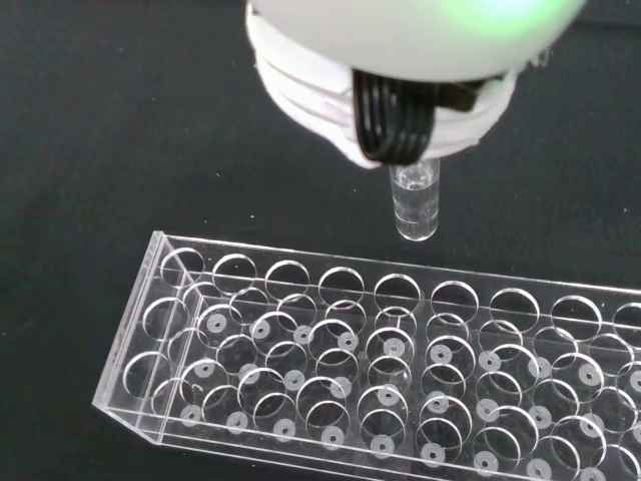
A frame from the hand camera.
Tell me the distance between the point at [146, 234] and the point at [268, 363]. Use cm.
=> 11.1 centimeters
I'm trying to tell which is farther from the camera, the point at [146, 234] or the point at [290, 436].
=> the point at [146, 234]
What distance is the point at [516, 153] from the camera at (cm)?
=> 37.2 centimeters
